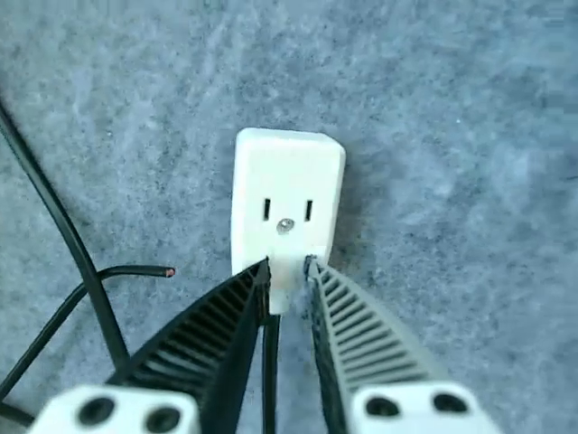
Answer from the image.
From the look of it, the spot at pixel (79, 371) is 13.9 centimeters from the camera.
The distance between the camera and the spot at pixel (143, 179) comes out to 11.4 centimeters.
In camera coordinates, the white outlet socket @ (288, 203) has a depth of 10.7 centimeters.
